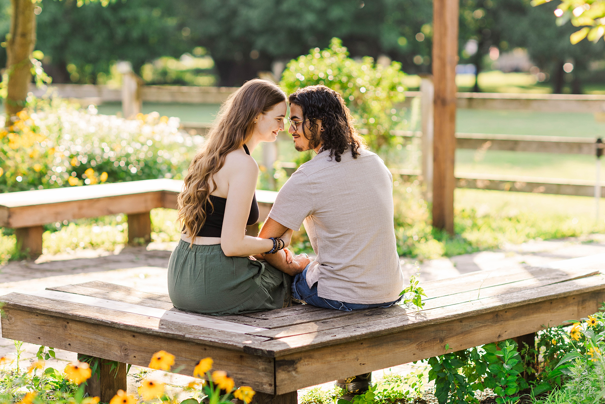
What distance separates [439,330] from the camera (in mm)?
5354

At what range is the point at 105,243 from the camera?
12464 mm

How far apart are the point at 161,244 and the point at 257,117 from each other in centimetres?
741

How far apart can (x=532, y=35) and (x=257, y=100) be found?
5499 cm

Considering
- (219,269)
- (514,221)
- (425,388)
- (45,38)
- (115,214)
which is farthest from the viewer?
(45,38)

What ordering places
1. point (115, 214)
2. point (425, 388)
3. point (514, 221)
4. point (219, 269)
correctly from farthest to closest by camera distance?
point (514, 221)
point (115, 214)
point (425, 388)
point (219, 269)

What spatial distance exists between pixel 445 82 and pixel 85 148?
4514 mm

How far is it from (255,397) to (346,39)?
57431 mm

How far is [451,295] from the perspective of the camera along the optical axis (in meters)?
5.91

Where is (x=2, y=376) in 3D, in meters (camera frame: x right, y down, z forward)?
(-1.50, 0.87, 6.49)

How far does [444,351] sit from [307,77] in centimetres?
753

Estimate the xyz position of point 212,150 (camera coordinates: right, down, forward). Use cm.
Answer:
(-37, -21, 537)

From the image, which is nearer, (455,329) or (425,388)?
(455,329)

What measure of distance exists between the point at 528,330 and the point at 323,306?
42.7 inches

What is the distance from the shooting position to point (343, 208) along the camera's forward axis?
203 inches

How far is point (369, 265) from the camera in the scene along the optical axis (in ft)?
17.3

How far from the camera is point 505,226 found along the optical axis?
13.6 metres

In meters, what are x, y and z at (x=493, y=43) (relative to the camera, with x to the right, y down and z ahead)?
(10.09, -8.35, 68.26)

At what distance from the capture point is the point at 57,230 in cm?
1327

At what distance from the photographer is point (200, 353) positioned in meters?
4.85

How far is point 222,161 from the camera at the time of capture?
5.24 m

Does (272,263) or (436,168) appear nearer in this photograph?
(272,263)

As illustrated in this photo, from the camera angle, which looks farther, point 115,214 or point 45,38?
point 45,38
